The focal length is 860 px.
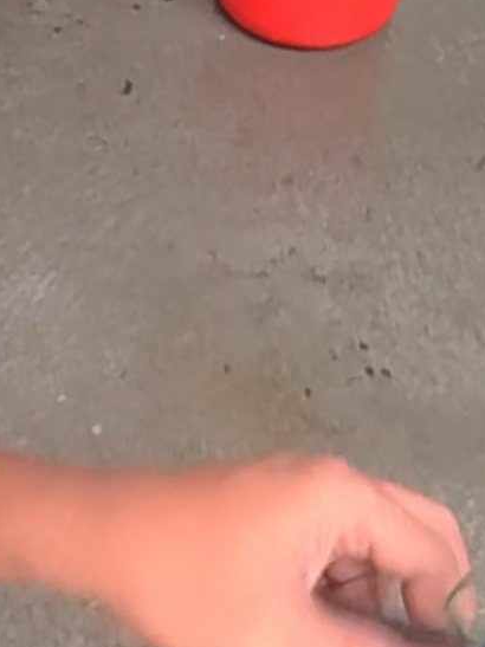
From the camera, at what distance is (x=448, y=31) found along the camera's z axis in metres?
1.164

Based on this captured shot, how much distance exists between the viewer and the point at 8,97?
102.2cm

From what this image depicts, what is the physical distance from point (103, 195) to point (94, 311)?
6.31 inches

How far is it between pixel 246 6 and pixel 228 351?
19.83 inches

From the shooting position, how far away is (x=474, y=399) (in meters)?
0.799

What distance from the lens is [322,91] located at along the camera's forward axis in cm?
107.2

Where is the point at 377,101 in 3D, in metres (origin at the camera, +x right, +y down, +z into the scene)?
(0.169, -0.279, 1.075)

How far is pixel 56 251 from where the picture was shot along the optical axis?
34.58 inches

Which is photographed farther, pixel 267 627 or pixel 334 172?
pixel 334 172

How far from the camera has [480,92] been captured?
1.105 meters

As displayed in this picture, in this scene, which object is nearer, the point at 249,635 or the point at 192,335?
the point at 249,635

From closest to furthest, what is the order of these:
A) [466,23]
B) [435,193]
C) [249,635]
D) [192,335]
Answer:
[249,635], [192,335], [435,193], [466,23]

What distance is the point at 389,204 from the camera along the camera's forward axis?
3.157ft

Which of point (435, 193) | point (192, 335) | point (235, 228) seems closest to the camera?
point (192, 335)

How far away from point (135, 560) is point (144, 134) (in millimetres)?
776

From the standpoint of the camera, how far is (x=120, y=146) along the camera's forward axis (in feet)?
3.220

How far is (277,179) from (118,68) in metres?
0.279

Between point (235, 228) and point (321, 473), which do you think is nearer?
point (321, 473)

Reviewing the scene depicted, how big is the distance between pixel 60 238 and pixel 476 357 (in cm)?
43.5

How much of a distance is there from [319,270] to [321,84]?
1.023 ft

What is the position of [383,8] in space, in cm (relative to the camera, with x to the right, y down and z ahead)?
(18.0, -40.1, 109.0)

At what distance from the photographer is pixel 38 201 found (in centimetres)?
91.9

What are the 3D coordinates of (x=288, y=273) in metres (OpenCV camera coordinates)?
(0.046, -0.052, 0.886)
